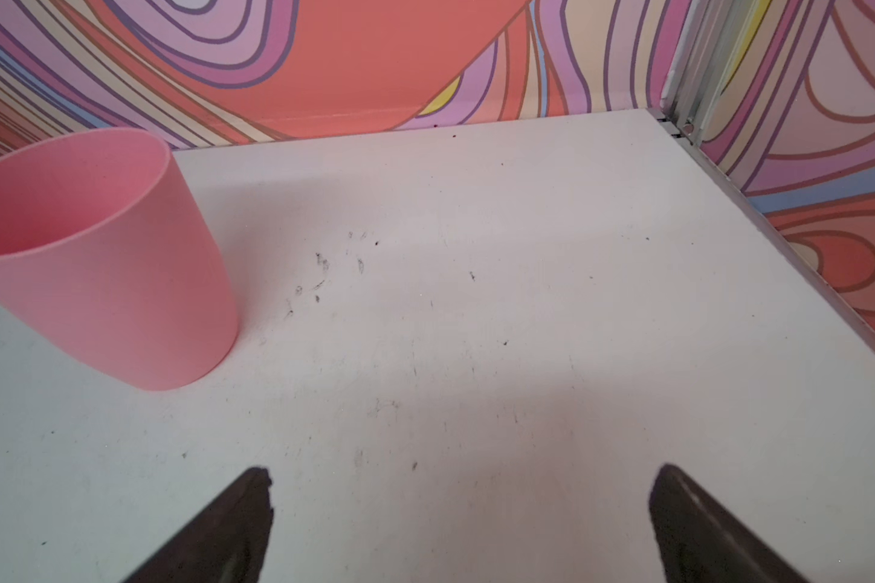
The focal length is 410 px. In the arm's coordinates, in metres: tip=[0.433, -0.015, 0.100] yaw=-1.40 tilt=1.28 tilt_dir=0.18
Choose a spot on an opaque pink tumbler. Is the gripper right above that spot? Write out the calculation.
Opaque pink tumbler: at (129, 320)
Going straight down, the gripper lands at: (455, 578)
Offset right in the picture ≈ -0.134 m
Offset up in the picture ≈ 0.073 m
Picture right, in the arm's axes = (cos(yaw), sin(yaw)) = (cos(-1.40), sin(-1.40)) = (0.170, -0.985)
Picture up, in the arm's axes = (-sin(yaw), cos(yaw)) = (0.985, 0.170)
Move = offset right × picture right + offset up × picture up = -0.134 × (0.170, -0.985) + 0.073 × (0.985, 0.170) = (0.049, 0.144) m
Target = tip + move = (0.433, -0.015) + (0.049, 0.144) = (0.482, 0.129) m
Length of the move = √(0.049² + 0.144²) = 0.152 m
Lined up (within 0.02 m)? 0.152 ≥ 0.02, so no
